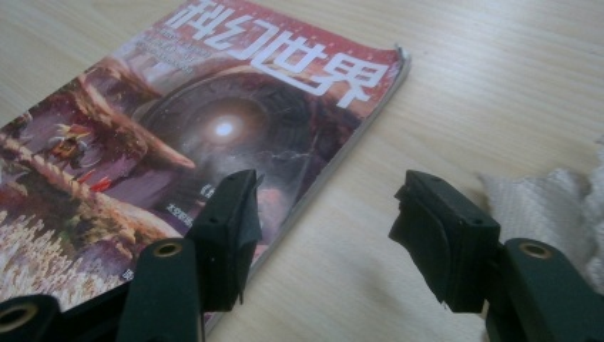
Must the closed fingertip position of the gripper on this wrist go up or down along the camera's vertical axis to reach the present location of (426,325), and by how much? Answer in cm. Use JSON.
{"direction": "down", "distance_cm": 5.6}

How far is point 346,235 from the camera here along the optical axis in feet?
0.479

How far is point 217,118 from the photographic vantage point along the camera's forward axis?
0.180m

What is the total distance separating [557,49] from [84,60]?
329 millimetres

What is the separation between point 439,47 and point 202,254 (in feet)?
0.676

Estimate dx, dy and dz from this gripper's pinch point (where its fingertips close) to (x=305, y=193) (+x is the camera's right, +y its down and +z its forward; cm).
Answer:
(-0.7, 0.4, 3.9)

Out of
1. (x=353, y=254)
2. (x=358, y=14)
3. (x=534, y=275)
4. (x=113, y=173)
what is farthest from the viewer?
(x=358, y=14)

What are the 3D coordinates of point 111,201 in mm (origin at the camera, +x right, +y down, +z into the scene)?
(-97, 16, 157)

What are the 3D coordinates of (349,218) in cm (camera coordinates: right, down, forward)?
(2.3, 2.3, 15.0)

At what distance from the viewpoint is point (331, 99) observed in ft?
0.596

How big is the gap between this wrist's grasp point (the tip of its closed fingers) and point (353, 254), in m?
0.045

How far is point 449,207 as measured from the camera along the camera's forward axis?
0.241 feet

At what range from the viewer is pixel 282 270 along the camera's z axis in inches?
5.49

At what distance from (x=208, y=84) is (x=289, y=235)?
0.111 metres

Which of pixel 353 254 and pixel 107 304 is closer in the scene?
pixel 107 304

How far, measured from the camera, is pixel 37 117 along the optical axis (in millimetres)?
193

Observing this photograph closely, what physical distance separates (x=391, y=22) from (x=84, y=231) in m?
0.232

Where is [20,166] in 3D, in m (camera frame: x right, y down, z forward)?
(-0.159, -0.003, 0.174)

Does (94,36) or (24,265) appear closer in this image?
(24,265)

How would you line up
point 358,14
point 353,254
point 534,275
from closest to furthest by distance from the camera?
point 534,275 → point 353,254 → point 358,14

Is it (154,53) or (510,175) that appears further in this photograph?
(154,53)

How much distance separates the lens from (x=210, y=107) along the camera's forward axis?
0.608ft

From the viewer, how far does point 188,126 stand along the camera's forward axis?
0.179 metres

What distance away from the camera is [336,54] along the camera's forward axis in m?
0.201

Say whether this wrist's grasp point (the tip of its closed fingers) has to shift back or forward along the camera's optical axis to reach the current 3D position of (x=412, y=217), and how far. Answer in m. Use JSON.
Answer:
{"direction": "back", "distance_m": 0.023}

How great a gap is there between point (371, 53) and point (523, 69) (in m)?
0.095

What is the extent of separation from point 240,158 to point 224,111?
36 millimetres
